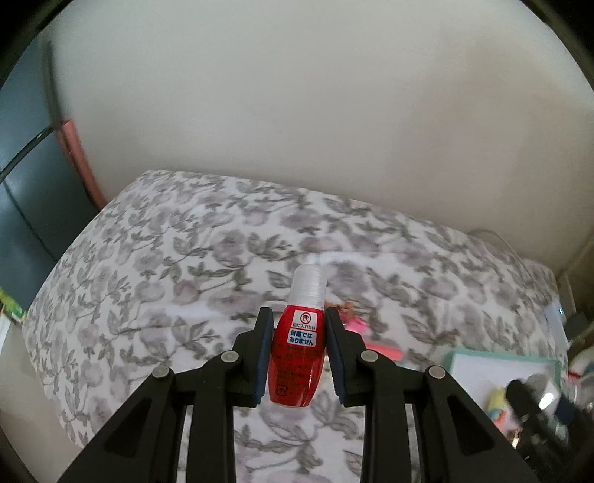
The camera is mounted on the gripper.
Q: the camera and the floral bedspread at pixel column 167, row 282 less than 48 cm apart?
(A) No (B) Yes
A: B
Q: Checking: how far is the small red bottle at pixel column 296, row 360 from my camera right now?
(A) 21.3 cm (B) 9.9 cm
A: B
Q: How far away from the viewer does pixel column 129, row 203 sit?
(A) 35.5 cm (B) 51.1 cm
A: B
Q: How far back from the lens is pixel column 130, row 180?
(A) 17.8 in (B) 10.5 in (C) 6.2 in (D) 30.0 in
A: D
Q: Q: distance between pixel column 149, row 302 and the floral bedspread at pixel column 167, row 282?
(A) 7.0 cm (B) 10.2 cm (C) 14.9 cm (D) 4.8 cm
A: D
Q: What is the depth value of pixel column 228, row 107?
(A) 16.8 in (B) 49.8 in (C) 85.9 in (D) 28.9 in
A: A
